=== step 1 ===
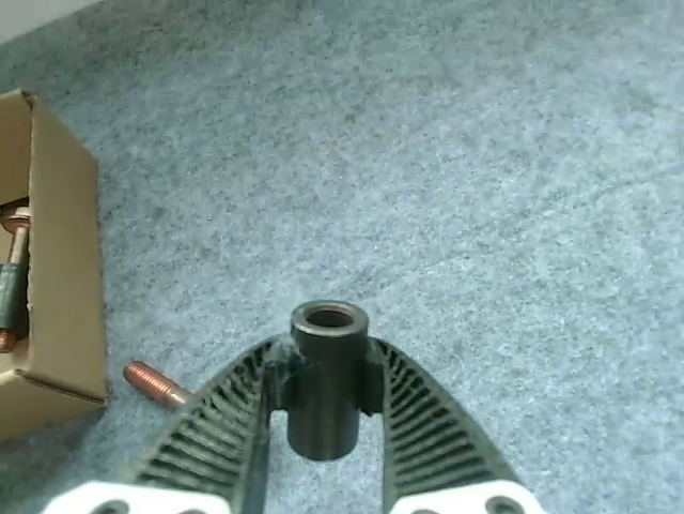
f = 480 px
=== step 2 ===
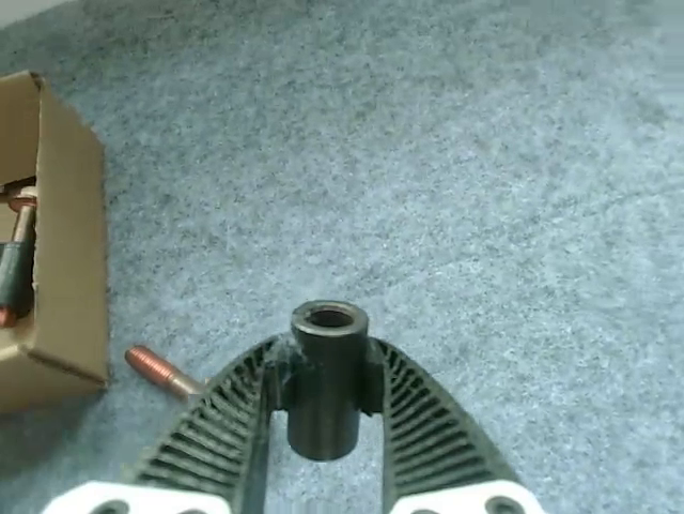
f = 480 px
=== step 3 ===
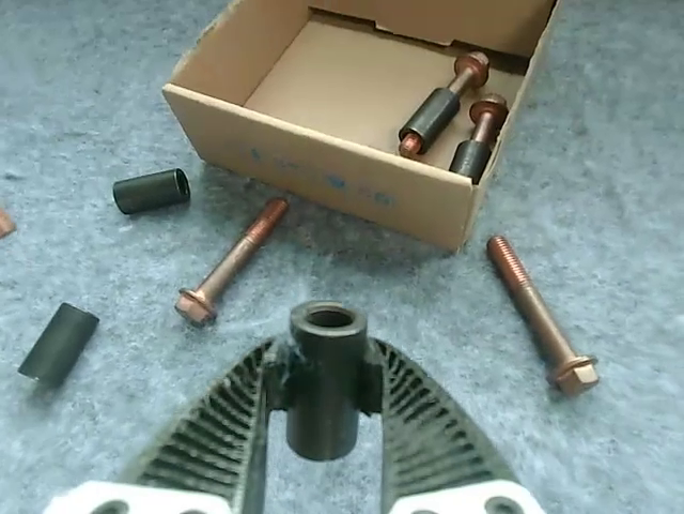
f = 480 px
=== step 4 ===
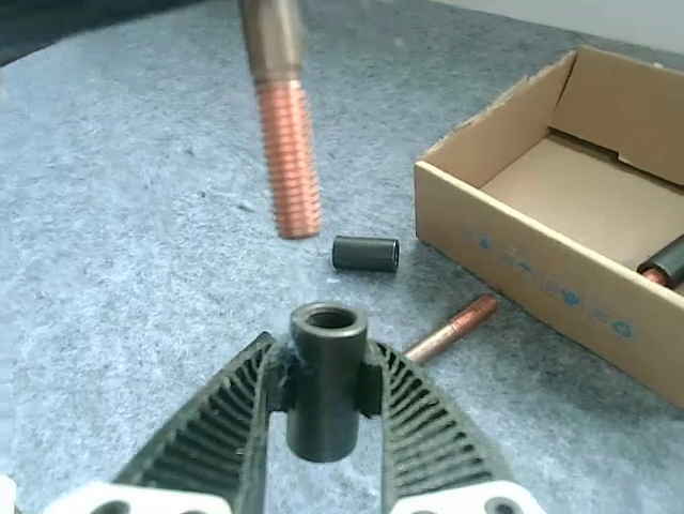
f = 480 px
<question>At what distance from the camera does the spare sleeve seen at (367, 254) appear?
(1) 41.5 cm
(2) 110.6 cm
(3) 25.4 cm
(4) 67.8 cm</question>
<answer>3</answer>
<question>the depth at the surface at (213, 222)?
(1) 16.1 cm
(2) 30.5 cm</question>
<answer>2</answer>
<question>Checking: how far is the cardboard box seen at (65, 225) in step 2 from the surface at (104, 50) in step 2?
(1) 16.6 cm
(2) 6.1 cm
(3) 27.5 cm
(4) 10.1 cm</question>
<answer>1</answer>
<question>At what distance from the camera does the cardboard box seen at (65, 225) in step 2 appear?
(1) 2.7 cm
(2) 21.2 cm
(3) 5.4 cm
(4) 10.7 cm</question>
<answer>2</answer>
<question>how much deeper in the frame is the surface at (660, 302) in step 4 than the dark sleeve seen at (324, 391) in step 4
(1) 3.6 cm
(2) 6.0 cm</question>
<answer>2</answer>
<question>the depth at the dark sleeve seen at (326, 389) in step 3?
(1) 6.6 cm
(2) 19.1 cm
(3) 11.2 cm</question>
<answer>3</answer>
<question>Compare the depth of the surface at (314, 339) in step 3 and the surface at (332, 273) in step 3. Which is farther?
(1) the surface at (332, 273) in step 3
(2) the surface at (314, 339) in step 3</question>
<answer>1</answer>
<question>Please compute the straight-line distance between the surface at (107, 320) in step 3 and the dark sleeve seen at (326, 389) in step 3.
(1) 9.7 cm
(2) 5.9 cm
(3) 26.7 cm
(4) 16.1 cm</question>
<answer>4</answer>
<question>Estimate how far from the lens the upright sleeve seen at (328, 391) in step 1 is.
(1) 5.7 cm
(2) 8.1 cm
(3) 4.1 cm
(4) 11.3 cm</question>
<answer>4</answer>
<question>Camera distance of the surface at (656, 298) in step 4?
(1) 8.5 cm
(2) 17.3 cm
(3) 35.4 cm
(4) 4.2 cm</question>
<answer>2</answer>
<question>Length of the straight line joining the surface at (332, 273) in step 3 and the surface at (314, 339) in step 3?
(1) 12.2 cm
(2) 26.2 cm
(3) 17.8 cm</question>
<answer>1</answer>
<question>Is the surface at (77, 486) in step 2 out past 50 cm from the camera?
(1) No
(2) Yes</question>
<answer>1</answer>
